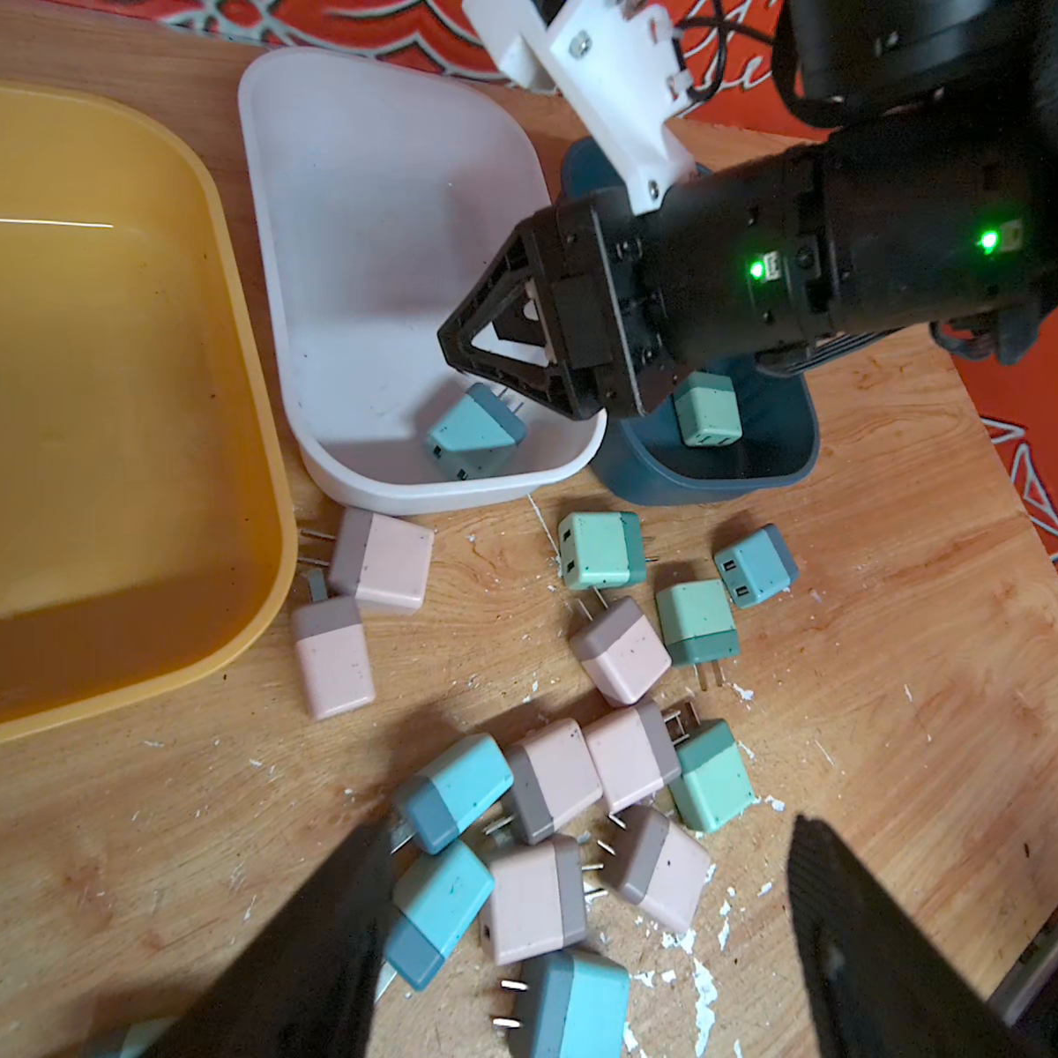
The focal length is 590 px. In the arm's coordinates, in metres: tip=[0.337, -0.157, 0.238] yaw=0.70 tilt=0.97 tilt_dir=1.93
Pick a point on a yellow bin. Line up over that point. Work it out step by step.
Yellow bin: at (13, 538)
Going straight down, the gripper lands at: (376, 814)
Gap right in the picture ≈ -0.160 m
Gap up in the picture ≈ 0.100 m
Picture right, in the arm's axes = (cos(yaw), sin(yaw)) = (cos(0.70), sin(0.70)) = (0.765, 0.644)
Picture up, in the arm's axes = (-sin(yaw), cos(yaw)) = (-0.644, 0.765)
Move = gap right × picture right + gap up × picture up = -0.160 × (0.765, 0.644) + 0.100 × (-0.644, 0.765) = (-0.187, -0.027) m
Goal = tip + move = (0.337, -0.157) + (-0.187, -0.027) = (0.150, -0.184) m
Distance to move = √((-0.187)² + (-0.027)²) = 0.189 m
Lined up before the move (within 0.02 m)? 0.189 ≥ 0.02, so no
